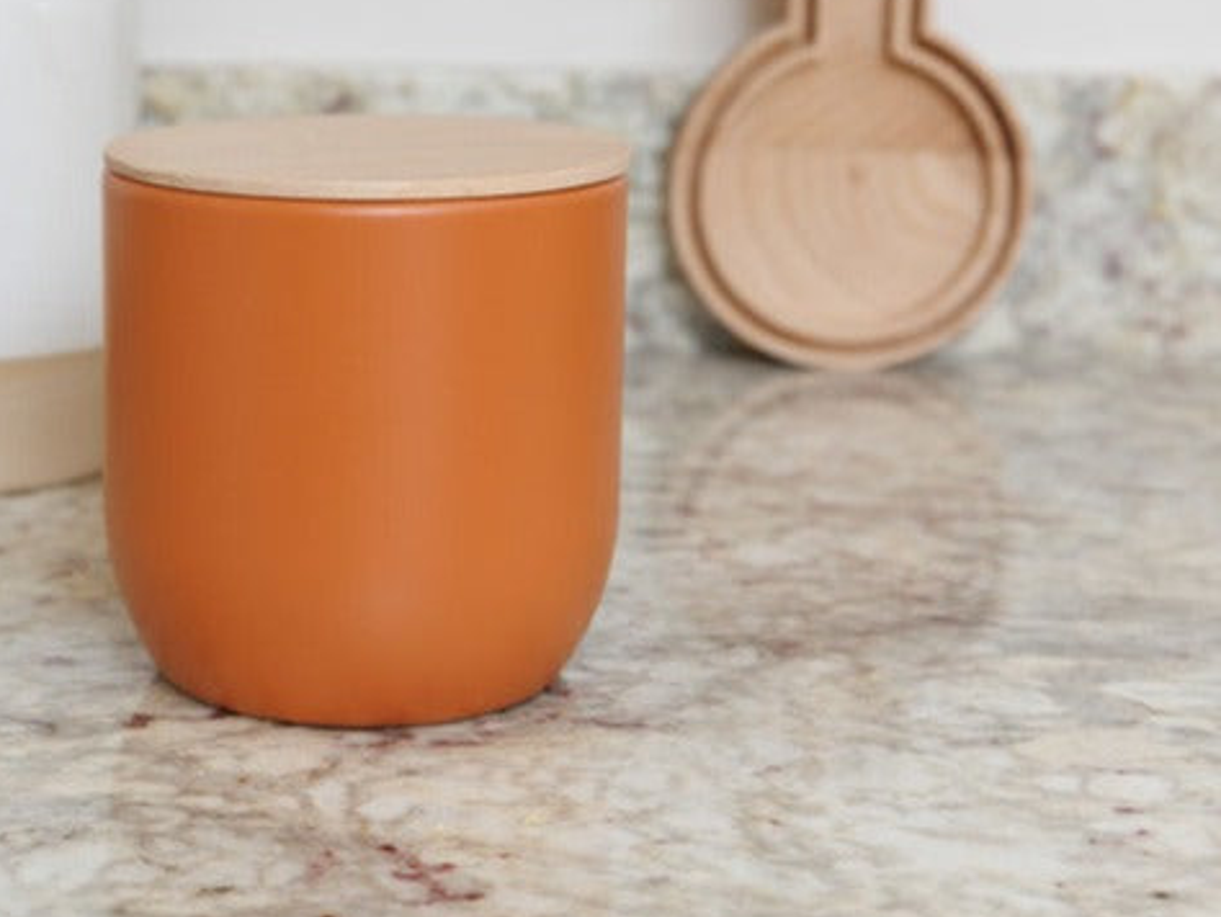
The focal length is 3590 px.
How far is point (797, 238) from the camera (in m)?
1.25
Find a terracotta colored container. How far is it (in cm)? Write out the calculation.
Position in the image: (364, 405)
Edges: (349, 725), (374, 122)
Apparent size = sqrt((374 - 349)**2 + (725 - 122)**2) = 604 px
True size ~ 14.4 cm
Depth = focal length * true size / apparent size = 3590 * 14.4 / 604 = 85.6 cm
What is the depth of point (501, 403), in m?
0.86
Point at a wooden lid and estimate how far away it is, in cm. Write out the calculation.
Position in the image: (369, 155)
Edges: (106, 155), (627, 155)
Apparent size = 627 - 106 = 521 px
True size ~ 12.6 cm
Depth = focal length * true size / apparent size = 3590 * 12.6 / 521 = 86.8 cm
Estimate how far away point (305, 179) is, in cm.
84.1
